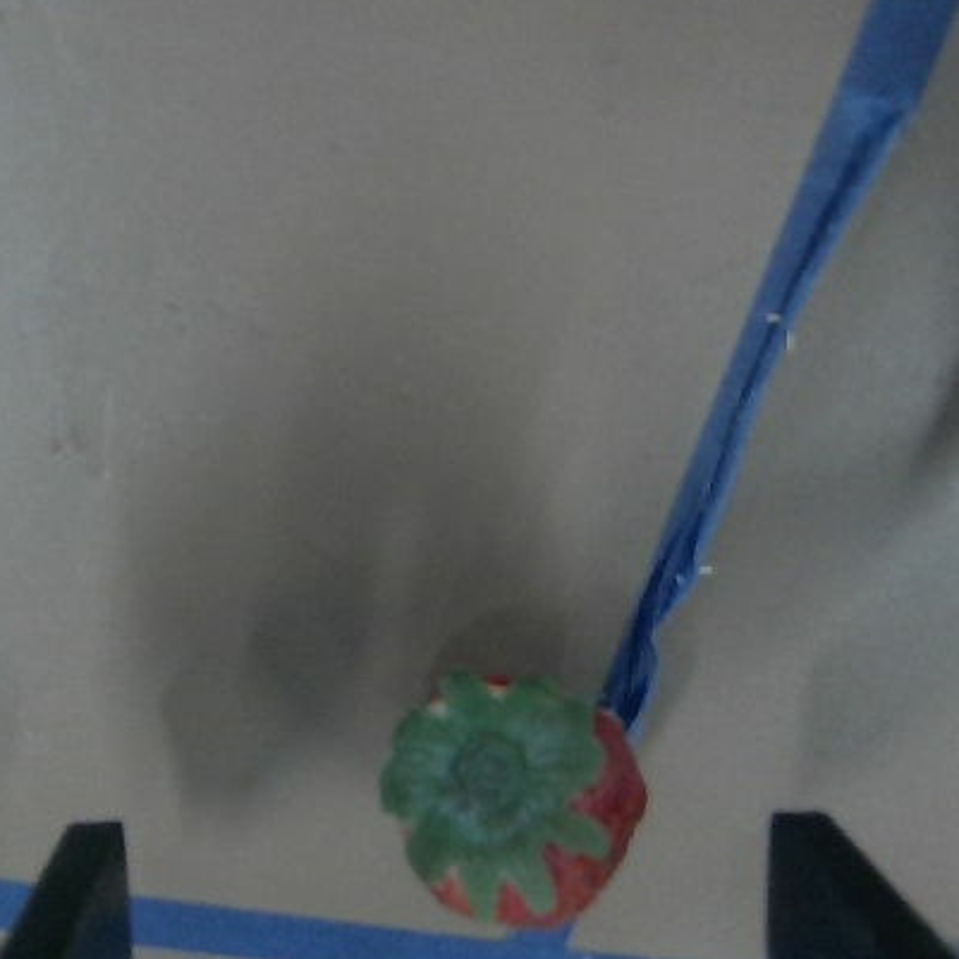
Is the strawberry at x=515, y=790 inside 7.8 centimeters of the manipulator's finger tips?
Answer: yes
